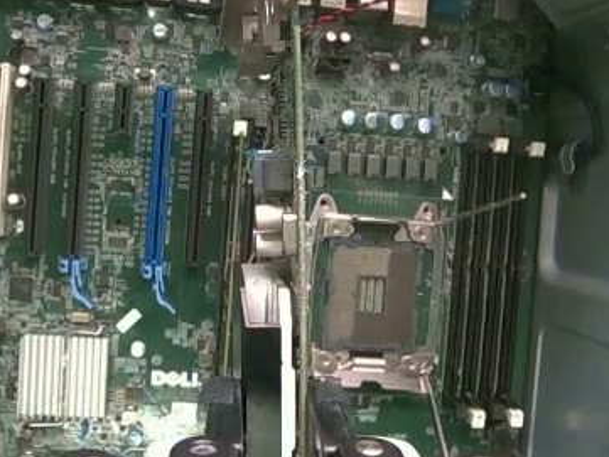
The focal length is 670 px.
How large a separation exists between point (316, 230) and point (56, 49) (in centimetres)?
16.3

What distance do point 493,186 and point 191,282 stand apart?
17.0 cm

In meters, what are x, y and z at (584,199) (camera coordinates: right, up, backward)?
(0.139, 0.015, -0.346)

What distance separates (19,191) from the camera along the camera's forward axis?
1.055ft

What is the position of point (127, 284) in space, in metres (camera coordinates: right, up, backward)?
(-0.091, -0.029, -0.336)

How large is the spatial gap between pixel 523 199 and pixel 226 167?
0.531ft

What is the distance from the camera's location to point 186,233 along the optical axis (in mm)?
339

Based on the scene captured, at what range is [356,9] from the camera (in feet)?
1.076

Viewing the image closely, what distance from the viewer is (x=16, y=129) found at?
32.0cm

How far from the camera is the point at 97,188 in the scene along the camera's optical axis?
330mm

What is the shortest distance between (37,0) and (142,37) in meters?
0.056

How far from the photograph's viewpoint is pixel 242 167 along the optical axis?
0.338m

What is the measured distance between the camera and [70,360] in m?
0.329

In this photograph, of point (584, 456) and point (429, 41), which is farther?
point (429, 41)

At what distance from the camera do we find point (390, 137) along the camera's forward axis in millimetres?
357

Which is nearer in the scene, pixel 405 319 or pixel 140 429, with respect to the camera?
pixel 140 429

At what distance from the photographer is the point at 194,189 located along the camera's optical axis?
337 millimetres

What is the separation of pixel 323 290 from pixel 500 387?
0.364ft

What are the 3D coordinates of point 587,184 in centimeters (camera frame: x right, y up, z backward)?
(14.0, 2.2, -34.3)

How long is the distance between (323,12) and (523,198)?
0.484 ft
